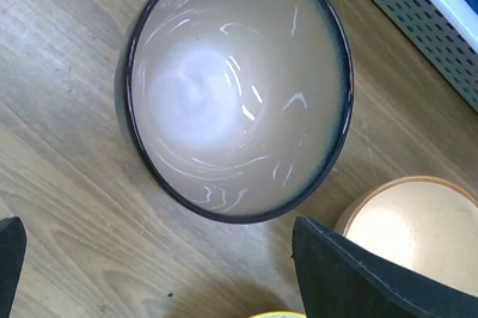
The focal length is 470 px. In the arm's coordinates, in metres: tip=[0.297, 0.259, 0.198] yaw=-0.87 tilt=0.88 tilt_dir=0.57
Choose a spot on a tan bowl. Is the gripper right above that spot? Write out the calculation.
Tan bowl: pixel (423, 224)
Spot straight below the gripper: (126, 196)
Offset right in the picture ~ 0.212 m
Offset up in the picture ~ -0.022 m
Picture right, in the arm's axes = (cos(yaw), sin(yaw)) = (cos(-0.87), sin(-0.87)) = (0.645, -0.764)
Picture up, in the arm's axes = (-sin(yaw), cos(yaw)) = (0.764, 0.645)
Move = offset right * picture right + offset up * picture up = 0.212 * (0.645, -0.764) + (-0.022) * (0.764, 0.645) = (0.120, -0.176) m
Goal = tip + move = (0.297, 0.259) + (0.120, -0.176) = (0.417, 0.083) m
Distance to move = sqrt(0.120**2 + (-0.176)**2) = 0.213 m
Lined up (within 0.02 m)? 0.213 >= 0.02, so no
